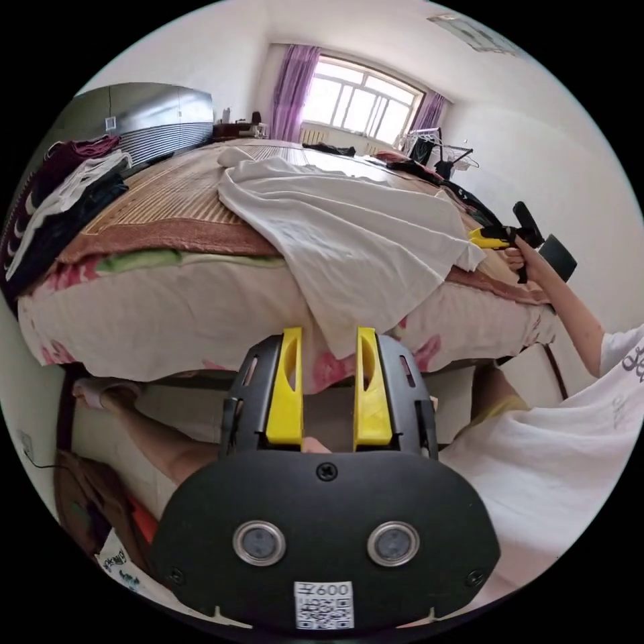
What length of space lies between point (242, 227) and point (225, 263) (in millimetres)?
77

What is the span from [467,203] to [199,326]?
158.1 cm

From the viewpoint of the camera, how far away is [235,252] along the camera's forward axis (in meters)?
0.196

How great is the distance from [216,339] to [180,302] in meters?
0.070

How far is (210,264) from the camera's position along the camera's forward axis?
7.30 inches

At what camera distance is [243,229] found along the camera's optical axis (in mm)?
227

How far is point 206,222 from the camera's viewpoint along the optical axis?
21.5 centimetres

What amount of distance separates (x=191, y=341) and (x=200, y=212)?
0.206 metres

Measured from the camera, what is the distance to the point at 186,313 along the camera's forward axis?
0.204m

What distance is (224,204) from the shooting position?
0.264 meters

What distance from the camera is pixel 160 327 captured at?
198mm

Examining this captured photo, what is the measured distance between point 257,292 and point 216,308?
2.29 inches

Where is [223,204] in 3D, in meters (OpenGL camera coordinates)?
(-0.181, 0.220, -0.265)

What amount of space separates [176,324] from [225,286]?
3.66 inches

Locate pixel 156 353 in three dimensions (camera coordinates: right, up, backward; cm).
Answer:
(-25.5, -3.7, -21.7)

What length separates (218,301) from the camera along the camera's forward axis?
0.683 ft

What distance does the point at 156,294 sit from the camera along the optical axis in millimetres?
175

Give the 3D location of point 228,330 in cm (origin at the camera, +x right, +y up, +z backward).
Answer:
(-12.9, -0.1, -23.3)
